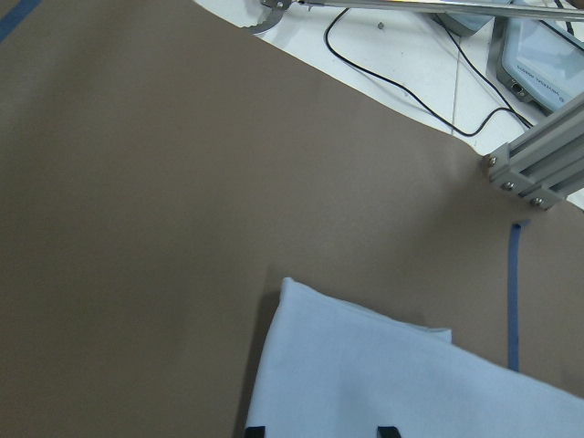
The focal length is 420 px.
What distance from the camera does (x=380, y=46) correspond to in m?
0.571

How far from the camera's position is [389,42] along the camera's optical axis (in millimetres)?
583

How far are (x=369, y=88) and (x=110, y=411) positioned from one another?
454 millimetres

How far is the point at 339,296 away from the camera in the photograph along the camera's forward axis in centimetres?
27.3

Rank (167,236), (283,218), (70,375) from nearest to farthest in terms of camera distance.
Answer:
(70,375) < (167,236) < (283,218)

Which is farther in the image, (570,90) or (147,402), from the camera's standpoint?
(570,90)

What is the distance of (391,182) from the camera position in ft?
1.088

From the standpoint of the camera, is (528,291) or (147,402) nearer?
(147,402)

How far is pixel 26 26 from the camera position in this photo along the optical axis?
0.267m

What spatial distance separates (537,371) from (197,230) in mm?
264

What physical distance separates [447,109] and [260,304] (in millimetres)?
440

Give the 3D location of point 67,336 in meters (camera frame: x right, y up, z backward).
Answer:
(-0.110, -0.056, -0.207)

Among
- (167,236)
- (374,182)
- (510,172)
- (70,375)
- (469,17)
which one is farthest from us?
(469,17)

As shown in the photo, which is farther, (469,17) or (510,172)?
(469,17)

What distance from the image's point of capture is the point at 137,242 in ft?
0.782

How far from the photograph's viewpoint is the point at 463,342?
0.294 m

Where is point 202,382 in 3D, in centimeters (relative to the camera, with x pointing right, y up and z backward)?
(-4.7, -8.4, -22.1)

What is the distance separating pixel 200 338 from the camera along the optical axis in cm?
23.0

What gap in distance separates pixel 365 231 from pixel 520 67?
0.503m

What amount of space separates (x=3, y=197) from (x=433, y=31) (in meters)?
0.615

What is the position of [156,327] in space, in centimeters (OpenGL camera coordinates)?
(-7.2, -5.6, -22.4)

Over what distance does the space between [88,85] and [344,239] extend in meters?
0.193

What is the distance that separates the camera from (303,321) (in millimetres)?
255
